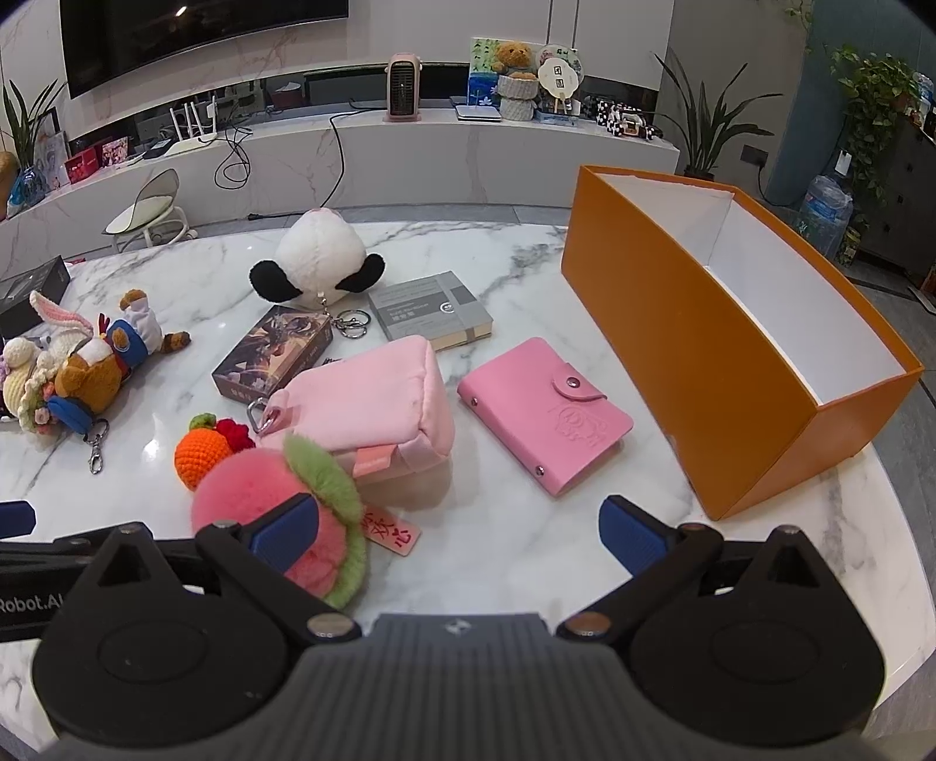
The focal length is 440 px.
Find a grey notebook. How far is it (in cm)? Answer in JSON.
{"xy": [437, 307], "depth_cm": 35.2}
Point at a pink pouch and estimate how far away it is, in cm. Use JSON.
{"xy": [375, 408], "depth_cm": 22.5}
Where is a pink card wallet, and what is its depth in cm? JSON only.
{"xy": [557, 424], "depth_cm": 27.3}
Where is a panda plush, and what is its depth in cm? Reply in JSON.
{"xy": [320, 260], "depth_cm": 33.2}
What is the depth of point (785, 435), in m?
0.181
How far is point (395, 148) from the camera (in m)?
1.258
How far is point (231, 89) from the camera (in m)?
1.192
